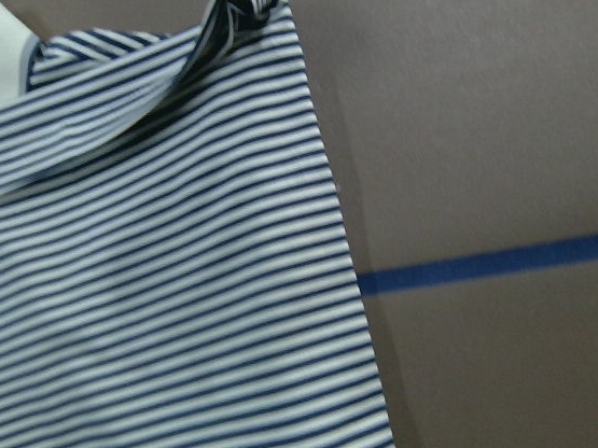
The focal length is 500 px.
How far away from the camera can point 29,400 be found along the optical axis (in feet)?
0.776

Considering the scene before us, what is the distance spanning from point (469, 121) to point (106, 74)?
16.7 cm

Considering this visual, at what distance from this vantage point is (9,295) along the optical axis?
242 mm

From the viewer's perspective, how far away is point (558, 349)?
18.9cm

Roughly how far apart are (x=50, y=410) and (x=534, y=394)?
0.210 m

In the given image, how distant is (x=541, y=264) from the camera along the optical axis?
193mm

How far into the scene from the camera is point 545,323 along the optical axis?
191 millimetres

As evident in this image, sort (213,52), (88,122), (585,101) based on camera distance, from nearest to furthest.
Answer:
1. (585,101)
2. (213,52)
3. (88,122)

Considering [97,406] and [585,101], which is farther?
[97,406]

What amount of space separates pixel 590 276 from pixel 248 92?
0.512 feet

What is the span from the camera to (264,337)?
0.203 metres

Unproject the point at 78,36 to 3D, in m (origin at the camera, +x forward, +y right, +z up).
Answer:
(0.238, -0.105, 0.090)

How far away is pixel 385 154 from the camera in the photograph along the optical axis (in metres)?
0.211

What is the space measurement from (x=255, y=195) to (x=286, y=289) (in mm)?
40

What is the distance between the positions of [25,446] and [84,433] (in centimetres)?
3.3

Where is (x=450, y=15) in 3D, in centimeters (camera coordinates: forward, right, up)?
(20.9, 6.5, 8.9)

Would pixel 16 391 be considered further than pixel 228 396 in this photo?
Yes

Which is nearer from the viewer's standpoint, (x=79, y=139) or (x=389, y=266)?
(x=389, y=266)

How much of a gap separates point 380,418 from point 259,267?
7.6cm

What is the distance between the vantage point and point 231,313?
0.689 ft

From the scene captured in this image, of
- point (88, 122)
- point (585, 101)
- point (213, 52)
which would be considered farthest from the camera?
point (88, 122)

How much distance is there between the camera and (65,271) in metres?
0.238

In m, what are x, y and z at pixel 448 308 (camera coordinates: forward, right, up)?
(0.200, 0.060, -0.034)
